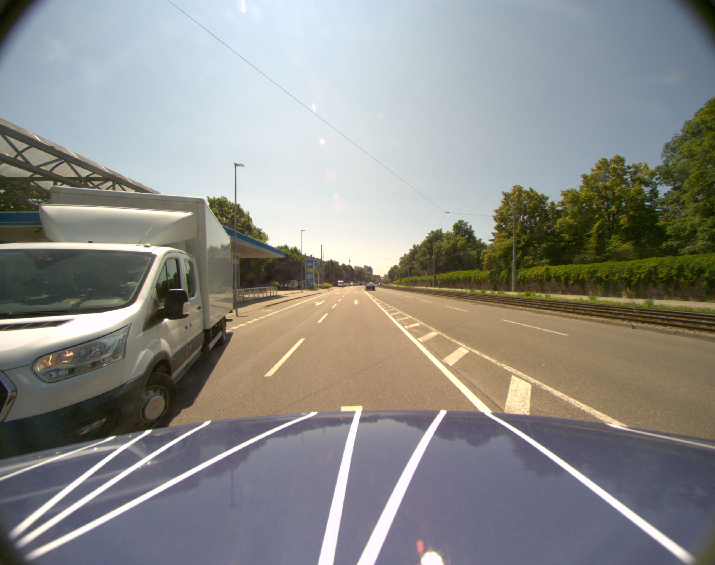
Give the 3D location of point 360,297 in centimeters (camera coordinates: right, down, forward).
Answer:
(23, 132, 2655)

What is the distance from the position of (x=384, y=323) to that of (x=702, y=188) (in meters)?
25.4

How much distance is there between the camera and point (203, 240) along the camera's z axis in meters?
4.88

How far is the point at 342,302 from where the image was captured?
21369mm

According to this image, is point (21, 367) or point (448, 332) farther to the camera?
point (448, 332)

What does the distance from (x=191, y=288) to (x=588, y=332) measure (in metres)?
11.1

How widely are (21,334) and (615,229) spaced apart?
132 feet

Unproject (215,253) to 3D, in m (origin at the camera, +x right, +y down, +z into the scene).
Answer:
(-3.58, -0.79, 6.28)

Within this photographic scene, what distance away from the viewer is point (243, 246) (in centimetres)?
2111

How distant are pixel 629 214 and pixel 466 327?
30250mm

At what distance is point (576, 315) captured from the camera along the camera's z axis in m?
11.8

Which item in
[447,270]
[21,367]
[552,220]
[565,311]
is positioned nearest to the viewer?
[21,367]

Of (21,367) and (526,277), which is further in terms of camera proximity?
(526,277)

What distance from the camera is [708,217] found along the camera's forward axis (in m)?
16.7

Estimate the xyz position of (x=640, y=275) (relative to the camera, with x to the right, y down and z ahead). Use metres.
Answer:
(20.60, -0.71, 18.36)

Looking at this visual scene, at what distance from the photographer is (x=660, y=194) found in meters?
27.4

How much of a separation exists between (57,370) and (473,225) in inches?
2924

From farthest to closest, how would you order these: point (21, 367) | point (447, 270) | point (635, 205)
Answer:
1. point (447, 270)
2. point (635, 205)
3. point (21, 367)

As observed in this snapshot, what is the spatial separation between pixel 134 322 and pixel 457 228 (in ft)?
239

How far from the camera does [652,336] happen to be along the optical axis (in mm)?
7285

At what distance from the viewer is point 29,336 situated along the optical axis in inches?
80.8

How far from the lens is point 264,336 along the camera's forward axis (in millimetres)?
8496
